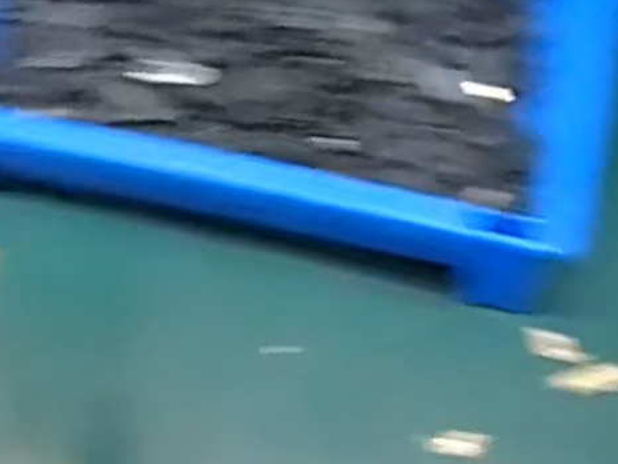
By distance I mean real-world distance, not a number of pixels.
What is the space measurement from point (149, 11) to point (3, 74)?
0.072m

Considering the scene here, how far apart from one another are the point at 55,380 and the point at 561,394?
8.21 inches

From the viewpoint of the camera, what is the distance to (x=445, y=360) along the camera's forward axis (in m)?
0.403

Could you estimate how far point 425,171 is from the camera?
409 millimetres

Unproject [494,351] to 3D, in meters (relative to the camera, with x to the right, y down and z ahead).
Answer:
(0.075, 0.048, 0.400)

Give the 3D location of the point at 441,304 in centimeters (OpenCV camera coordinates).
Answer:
(5.5, 3.0, 40.6)

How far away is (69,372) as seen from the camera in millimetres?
425

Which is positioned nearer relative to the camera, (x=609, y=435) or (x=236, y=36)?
(x=609, y=435)

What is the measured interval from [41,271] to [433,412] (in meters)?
0.175

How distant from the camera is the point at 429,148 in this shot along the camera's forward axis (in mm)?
413

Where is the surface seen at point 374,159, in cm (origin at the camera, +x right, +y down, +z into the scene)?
(2.8, -3.1, 41.4)

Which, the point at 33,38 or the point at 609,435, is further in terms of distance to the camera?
the point at 33,38

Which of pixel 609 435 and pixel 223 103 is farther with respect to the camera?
pixel 223 103

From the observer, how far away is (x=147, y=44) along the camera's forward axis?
0.445 m

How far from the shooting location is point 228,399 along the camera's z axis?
0.421 meters

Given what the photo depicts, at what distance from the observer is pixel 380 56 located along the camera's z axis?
43.2 cm

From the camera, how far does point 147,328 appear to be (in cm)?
42.7

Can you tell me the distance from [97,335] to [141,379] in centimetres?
2.7

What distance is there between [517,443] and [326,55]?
182mm

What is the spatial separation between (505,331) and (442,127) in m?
0.089

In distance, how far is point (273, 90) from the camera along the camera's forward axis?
1.399ft
